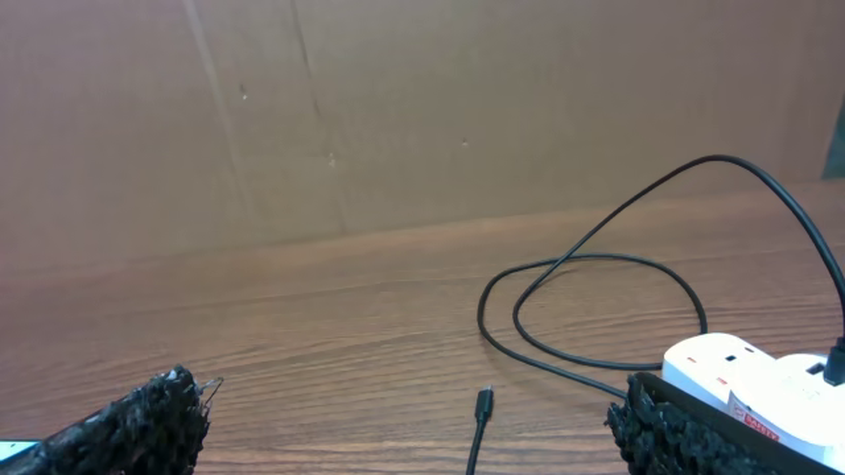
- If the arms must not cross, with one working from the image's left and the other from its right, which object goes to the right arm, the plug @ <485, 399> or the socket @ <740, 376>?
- The socket
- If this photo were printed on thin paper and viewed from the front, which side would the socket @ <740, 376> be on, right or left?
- Right
